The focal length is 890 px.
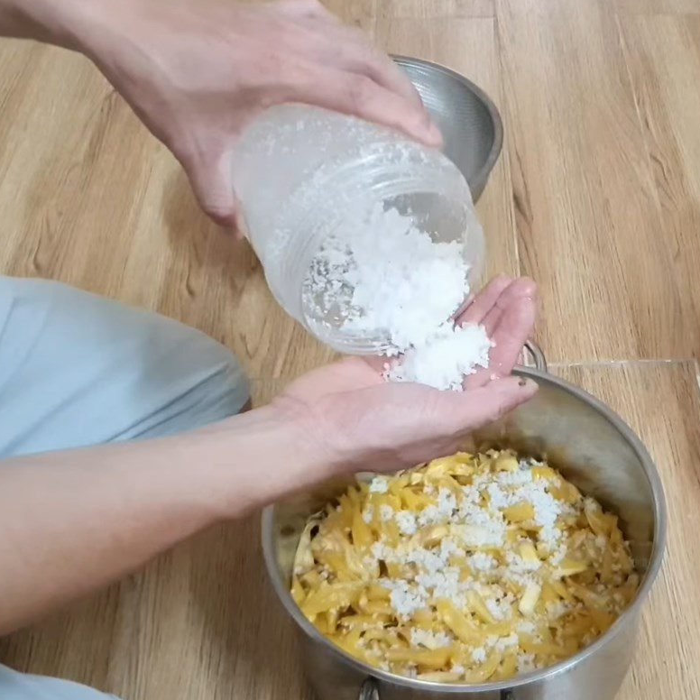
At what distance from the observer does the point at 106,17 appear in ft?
1.99

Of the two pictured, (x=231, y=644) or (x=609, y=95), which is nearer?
(x=231, y=644)

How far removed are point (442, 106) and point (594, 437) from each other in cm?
62

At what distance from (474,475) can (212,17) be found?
45cm

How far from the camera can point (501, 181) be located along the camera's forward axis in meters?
1.18

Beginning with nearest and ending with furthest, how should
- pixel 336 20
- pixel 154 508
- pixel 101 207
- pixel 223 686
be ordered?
pixel 154 508 → pixel 336 20 → pixel 223 686 → pixel 101 207

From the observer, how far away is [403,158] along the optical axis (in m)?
0.60

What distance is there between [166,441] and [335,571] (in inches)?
10.6

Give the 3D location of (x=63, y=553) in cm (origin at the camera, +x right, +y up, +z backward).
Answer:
(-15, -11, -47)

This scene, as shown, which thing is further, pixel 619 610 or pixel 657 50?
pixel 657 50

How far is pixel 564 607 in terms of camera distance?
0.72 metres

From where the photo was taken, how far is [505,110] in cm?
127

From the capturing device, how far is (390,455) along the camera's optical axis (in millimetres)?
588

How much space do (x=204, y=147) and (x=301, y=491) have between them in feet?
0.84

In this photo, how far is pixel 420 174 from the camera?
0.60 meters

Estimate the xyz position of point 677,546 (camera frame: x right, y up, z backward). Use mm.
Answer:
(310, -185, -835)

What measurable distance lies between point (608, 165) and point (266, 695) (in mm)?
797

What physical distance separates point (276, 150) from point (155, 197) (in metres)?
0.63

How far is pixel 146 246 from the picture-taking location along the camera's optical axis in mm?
1161

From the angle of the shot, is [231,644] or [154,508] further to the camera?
[231,644]

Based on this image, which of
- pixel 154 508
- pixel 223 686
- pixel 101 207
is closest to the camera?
pixel 154 508

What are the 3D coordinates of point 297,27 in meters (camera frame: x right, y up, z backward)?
(-0.04, 0.22, -0.60)

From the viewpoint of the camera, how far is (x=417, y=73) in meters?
1.20
